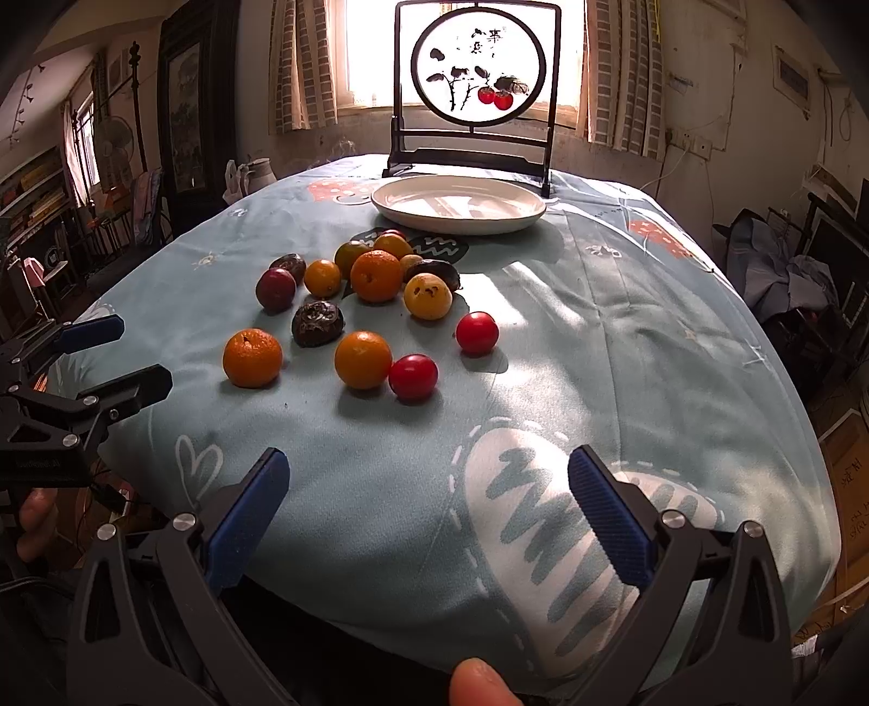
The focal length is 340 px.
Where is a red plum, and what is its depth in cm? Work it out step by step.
Position in the image: (413, 376)
Edges: (393, 392), (435, 364)
Apparent size = √((435 − 393)² + (392 − 364)²) = 50 px
Real size ≈ 3.1 cm
Distance = focal length × real size / apparent size = 340 × 3.1 / 50 = 21.1 cm
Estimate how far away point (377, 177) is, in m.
0.666
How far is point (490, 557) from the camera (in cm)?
12.5
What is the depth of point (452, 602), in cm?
11.6
